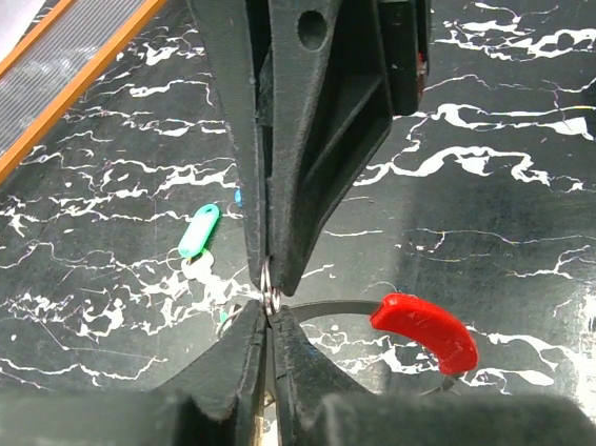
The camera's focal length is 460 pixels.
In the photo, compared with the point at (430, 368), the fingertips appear higher.
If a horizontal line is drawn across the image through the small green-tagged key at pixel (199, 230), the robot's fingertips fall below it.
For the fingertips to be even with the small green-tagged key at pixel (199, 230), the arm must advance 15.7 cm.
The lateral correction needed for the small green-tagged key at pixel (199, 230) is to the left.
